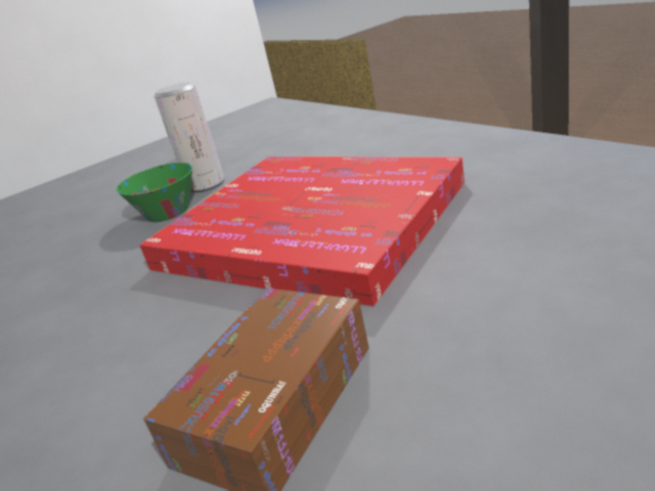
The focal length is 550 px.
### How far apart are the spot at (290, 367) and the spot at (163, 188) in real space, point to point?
0.380 meters.

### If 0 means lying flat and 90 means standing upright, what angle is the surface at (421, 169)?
0 degrees.

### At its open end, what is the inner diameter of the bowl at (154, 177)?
0.090 meters.

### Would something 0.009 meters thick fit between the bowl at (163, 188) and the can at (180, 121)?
Nope.

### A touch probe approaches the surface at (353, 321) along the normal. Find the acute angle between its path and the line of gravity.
90 degrees.

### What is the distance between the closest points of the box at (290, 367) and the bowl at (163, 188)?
0.286 meters.

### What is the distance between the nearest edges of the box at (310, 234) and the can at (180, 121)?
0.068 meters.

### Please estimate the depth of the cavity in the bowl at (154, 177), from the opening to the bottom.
0.045 meters.

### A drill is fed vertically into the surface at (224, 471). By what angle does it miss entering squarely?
90 degrees.

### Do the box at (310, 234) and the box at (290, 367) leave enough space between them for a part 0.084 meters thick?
Nope.

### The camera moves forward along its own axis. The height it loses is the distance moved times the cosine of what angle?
62 degrees.

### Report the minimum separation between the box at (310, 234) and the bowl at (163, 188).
0.047 meters.

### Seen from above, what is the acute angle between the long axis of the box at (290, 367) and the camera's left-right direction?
63 degrees.

